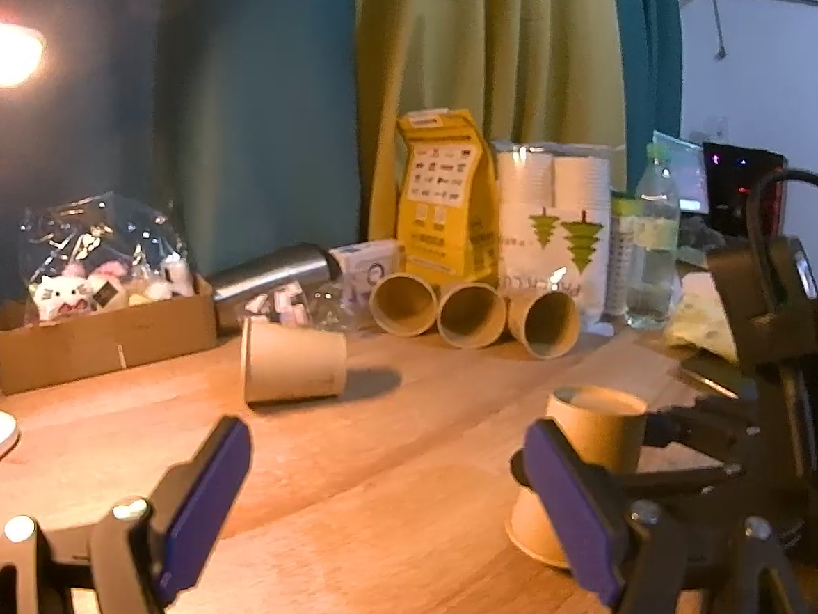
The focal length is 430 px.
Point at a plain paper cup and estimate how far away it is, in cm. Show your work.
Location: (284, 362)
Edge pixels: (241, 361), (346, 361)
Size in the image = 346 - 241 = 105 px
True size ≈ 8.1 cm
Distance = focal length * true size / size in the image = 430 * 8.1 / 105 = 33.2 cm
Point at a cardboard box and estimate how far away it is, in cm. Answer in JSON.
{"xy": [33, 356], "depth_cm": 31.3}
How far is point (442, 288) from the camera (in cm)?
46.7
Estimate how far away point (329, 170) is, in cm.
55.4
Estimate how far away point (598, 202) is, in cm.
43.9
